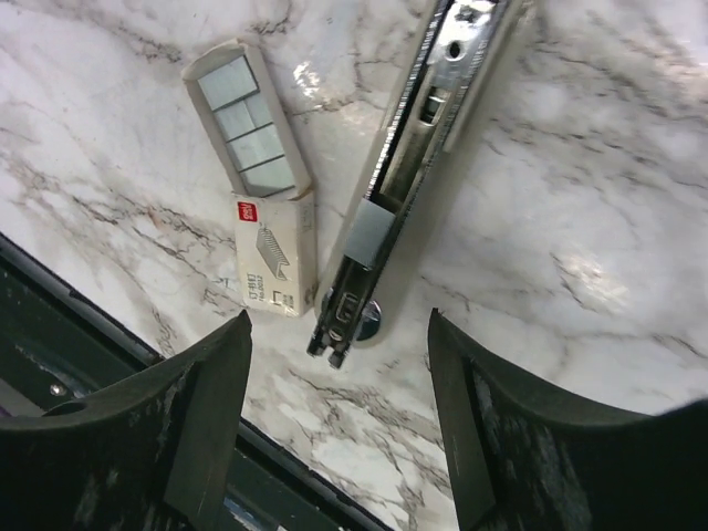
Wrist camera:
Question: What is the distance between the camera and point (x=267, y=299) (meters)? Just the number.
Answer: 0.19

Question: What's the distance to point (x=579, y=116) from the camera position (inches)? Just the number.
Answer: 5

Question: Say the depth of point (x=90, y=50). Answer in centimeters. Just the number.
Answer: 19

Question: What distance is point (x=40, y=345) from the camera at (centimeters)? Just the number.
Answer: 31

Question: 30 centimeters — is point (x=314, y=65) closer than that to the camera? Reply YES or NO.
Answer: YES

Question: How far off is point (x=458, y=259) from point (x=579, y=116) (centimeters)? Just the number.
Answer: 6

